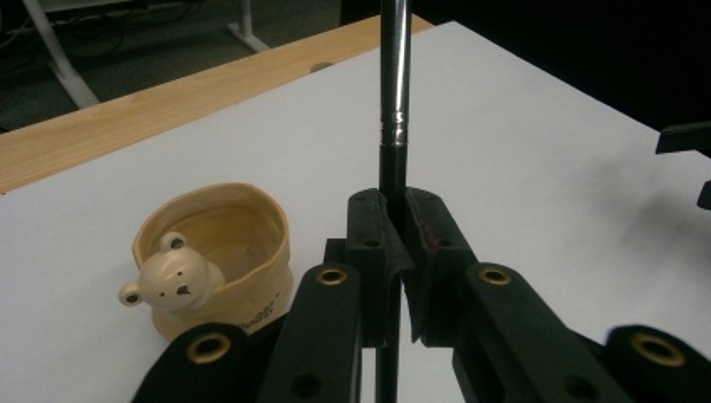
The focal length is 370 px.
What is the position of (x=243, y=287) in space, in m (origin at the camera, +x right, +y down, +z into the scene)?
(-0.056, 0.043, 0.183)

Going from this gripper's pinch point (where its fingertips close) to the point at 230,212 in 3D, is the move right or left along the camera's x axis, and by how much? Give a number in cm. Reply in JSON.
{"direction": "left", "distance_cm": 8.8}

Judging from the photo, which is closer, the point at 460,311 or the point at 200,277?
the point at 460,311

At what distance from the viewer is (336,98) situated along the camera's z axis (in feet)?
1.346

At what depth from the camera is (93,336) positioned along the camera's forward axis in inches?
8.77

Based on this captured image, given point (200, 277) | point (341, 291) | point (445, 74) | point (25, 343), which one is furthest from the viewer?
point (445, 74)

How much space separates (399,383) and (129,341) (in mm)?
171

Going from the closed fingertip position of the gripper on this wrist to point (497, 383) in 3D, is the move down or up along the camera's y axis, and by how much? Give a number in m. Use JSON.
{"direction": "down", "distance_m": 0.023}

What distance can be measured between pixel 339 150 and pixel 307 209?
3.14 inches

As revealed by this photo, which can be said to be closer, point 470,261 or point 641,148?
point 470,261

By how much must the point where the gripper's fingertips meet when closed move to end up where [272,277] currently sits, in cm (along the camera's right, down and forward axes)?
(-5.5, 3.4, 8.4)

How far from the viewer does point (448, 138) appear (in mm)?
393

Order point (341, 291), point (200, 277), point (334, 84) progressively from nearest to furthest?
point (341, 291)
point (200, 277)
point (334, 84)

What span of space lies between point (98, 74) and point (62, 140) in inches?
55.21

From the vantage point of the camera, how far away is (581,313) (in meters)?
0.282

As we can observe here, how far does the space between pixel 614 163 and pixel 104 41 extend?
1951 mm

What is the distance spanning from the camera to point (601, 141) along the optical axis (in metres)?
0.426

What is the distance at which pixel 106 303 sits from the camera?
237mm

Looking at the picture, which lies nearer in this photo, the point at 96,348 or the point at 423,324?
the point at 423,324

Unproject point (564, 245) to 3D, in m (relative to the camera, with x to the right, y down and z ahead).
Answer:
(0.185, 0.039, 0.322)

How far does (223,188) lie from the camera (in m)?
0.213

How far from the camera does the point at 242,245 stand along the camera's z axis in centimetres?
25.2

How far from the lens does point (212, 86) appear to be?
16.75 inches

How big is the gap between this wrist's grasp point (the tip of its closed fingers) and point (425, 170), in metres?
0.253

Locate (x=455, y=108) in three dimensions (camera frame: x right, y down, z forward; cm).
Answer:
(11.7, -11.0, 43.0)

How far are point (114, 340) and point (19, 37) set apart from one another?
1999 millimetres

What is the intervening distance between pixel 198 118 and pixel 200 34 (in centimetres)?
162.8
